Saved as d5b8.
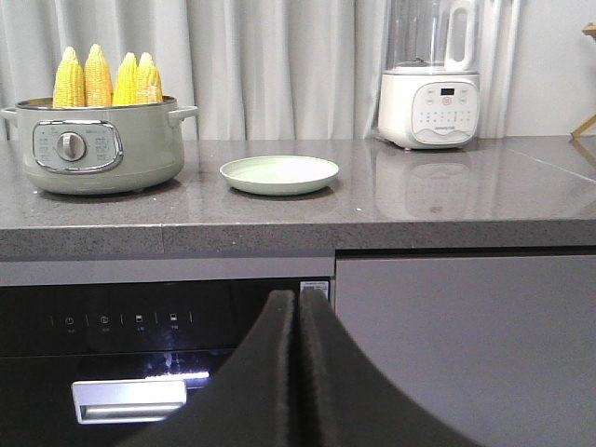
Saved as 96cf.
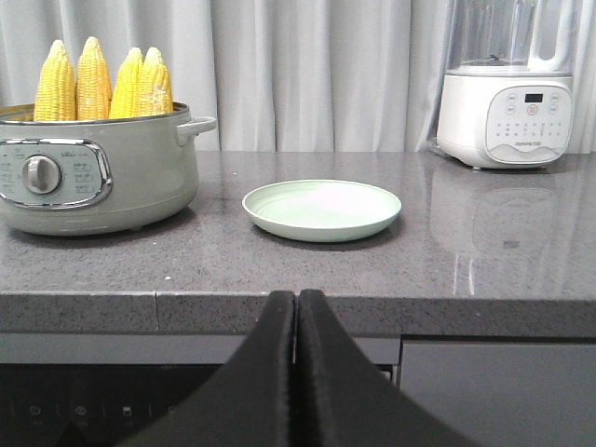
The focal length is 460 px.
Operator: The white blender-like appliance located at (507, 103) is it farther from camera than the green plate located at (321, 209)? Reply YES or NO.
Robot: YES
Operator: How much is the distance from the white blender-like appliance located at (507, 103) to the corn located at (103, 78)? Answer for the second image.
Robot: That's roughly 63cm.
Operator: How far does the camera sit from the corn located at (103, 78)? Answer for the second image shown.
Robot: Somewhere near 64cm.
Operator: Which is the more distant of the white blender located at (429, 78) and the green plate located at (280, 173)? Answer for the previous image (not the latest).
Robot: Probably the white blender.
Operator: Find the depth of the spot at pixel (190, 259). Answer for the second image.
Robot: Estimated at 48cm.
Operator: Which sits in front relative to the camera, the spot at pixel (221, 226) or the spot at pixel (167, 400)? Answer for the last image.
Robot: That would be the spot at pixel (167, 400).
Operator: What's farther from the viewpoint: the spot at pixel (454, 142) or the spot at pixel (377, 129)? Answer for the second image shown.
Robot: The spot at pixel (377, 129) is further.
